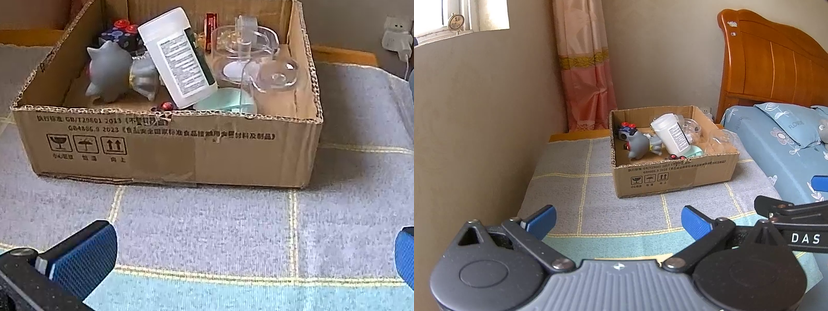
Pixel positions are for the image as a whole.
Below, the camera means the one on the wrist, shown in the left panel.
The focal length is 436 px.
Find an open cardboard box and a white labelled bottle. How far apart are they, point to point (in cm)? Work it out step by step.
Open cardboard box: pixel (168, 144), depth: about 33.2 cm
White labelled bottle: pixel (180, 57), depth: about 36.3 cm
Difference across the image: about 7.3 cm
Depth difference = 36.3 - 33.2 = 3.1 cm
Total distance = sqrt(difference across the image^2 + depth difference^2) = sqrt(7.3^2 + 3.1^2) = 7.9 cm
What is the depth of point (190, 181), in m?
0.359
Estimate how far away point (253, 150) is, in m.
0.338
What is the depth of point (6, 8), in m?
0.656
